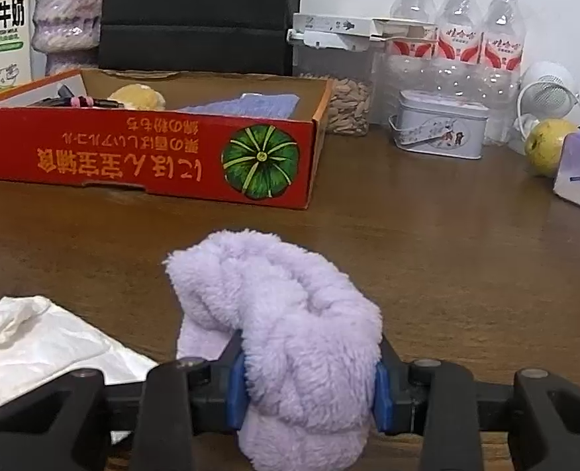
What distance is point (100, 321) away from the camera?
0.241 metres

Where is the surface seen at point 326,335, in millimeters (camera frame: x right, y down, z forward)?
(9, 23, 114)

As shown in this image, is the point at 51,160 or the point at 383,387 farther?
the point at 51,160

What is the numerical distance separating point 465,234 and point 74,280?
28.0 centimetres

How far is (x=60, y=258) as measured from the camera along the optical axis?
11.54 inches

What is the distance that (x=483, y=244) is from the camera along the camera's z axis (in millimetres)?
351

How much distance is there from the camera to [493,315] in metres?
0.266

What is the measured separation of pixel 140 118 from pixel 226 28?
0.844ft

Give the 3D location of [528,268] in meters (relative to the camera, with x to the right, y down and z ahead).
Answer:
(0.168, 0.024, 0.319)

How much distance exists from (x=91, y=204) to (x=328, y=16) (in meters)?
0.355

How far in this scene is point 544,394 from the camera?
7.8 centimetres

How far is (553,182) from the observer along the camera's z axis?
50.5 cm

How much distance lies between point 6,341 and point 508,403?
0.612 feet

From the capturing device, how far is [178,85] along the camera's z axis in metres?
0.572

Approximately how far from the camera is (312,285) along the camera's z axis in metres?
0.136

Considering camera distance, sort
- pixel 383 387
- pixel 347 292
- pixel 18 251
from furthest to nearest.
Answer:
pixel 18 251, pixel 347 292, pixel 383 387

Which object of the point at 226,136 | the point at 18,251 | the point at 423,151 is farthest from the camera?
the point at 423,151

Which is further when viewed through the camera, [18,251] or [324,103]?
[324,103]

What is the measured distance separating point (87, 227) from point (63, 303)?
9.6cm

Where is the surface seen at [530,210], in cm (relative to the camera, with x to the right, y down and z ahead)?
(22.4, -2.3, 42.0)

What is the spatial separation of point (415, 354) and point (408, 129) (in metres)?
0.373

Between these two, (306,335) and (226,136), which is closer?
(306,335)

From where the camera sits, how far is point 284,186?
37.4cm
